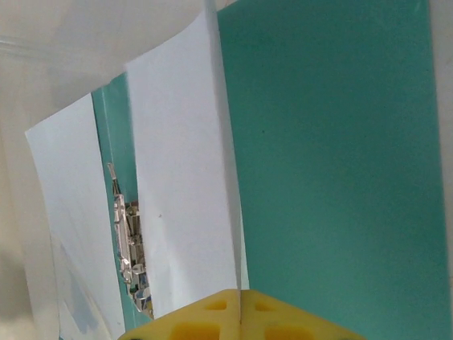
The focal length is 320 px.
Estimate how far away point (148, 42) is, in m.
0.226
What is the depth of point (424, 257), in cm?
11.8
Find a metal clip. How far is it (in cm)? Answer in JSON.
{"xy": [127, 257], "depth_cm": 25.4}
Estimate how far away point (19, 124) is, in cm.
50.6
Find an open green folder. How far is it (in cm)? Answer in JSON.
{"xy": [336, 201], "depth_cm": 14.0}
